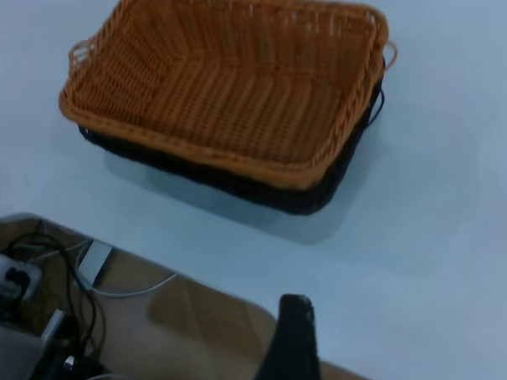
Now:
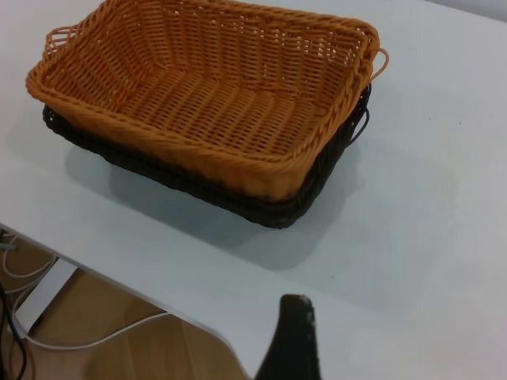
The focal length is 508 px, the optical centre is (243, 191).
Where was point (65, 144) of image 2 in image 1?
hidden
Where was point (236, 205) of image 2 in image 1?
[265, 200]
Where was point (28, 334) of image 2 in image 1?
[93, 285]
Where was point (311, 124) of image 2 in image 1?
[329, 107]
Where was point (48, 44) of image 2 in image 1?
[72, 61]
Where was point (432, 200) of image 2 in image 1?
[452, 162]
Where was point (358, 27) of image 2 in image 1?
[367, 13]
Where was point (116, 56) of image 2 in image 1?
[136, 56]
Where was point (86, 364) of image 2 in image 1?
[148, 307]
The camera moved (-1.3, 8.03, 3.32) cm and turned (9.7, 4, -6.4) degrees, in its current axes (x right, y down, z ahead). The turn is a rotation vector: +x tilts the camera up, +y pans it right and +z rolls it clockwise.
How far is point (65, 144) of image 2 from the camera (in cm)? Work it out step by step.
In image 1: hidden, so can't triangulate
Depth by eye ≈ 60.9 cm
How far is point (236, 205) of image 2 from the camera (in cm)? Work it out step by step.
In image 1: (265, 200)
Lens distortion: small
Without the rotation = (265, 200) rotated by (-9.7, -4, 6.4) degrees = (224, 287)
Parallax in y = 287 − 205 = 82 px
Pixels from centre = 287 − 191 = 96 px
Depth = (focal length × move down − pixels from centre × move ahead) ÷ parallax = (508 × 8.03 − 96 × 3.32) ÷ 82 = (4079.24 − 318.72) ÷ 82 = 3760.52 ÷ 82 = 45.9 cm
